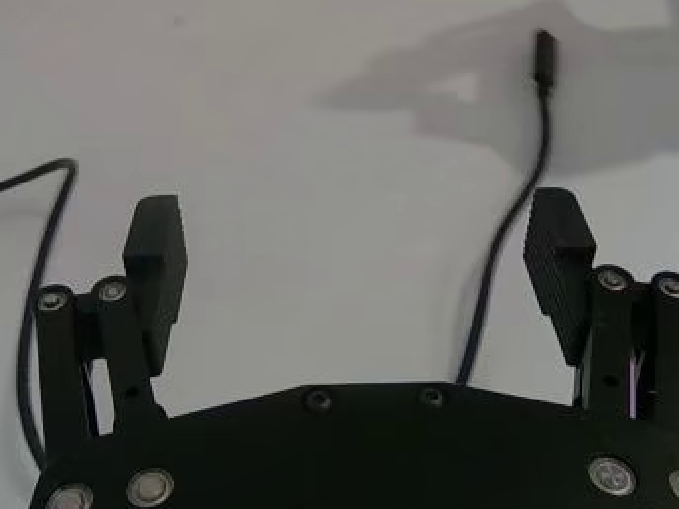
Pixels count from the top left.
Between the point at (344, 24) and the point at (658, 257), the one that comes first in depth is the point at (658, 257).
The distance of the point at (275, 223) from the point at (62, 362) is about 23.4 cm.
The point at (658, 257) and the point at (587, 85) are 10.8 cm apart.
Taking depth into account, the point at (344, 24) and the point at (214, 12) are 8.9 cm apart.
Between the point at (214, 12) and the point at (587, 85), the object deeper in the scene is the point at (214, 12).
Given the point at (62, 362) and the point at (405, 330), the farther one from the lens is the point at (405, 330).
Seen from the camera, the point at (275, 223) lies at a depth of 37.7 cm.
